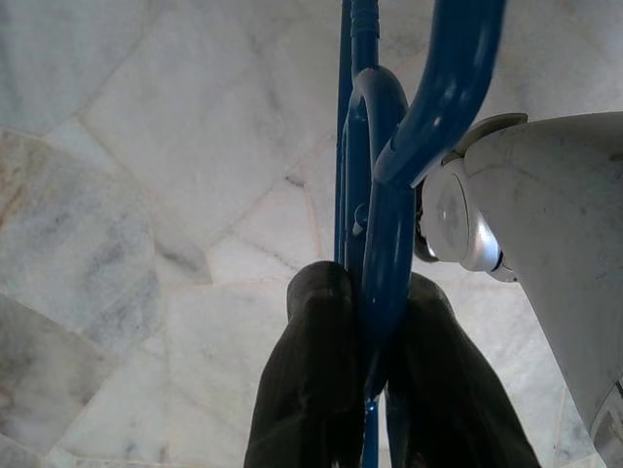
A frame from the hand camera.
Pixel (76, 78) closer than pixel (120, 447)? (Y/N)
Y
Estimate how far from the lens pixel (236, 125) is.
Judging by eye, pixel (236, 125) is 615mm from the camera.
Check which of pixel (508, 234) and pixel (291, 56) is farther from the camera.
Of pixel (508, 234) and pixel (291, 56), the one farther from the camera is pixel (291, 56).
What distance is pixel (162, 385) from the camera at?
The distance from the camera to pixel (162, 385) is 767mm.
